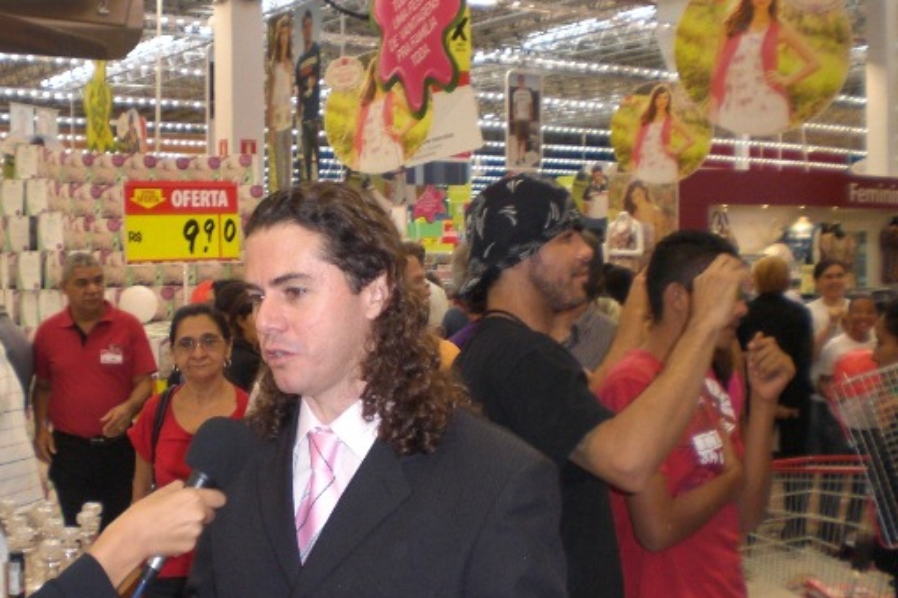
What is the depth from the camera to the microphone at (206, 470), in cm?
130.0
